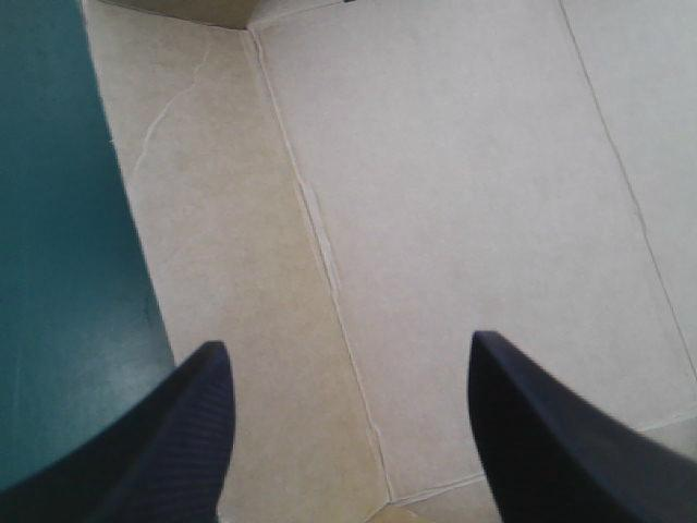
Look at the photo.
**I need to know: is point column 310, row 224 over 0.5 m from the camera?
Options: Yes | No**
No

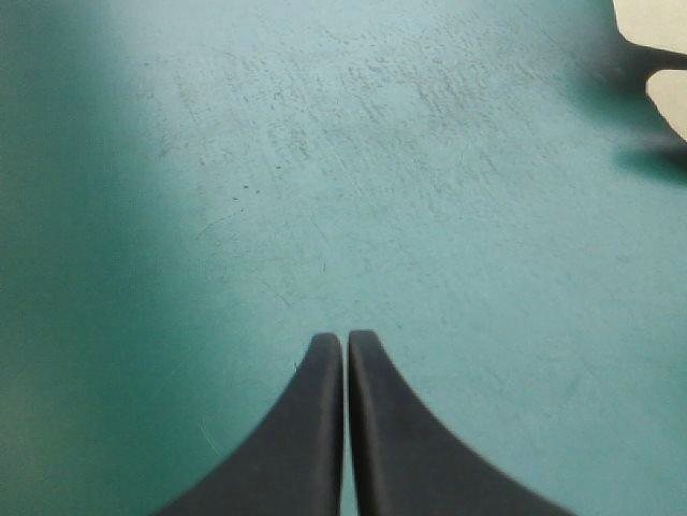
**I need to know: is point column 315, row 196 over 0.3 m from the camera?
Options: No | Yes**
Yes

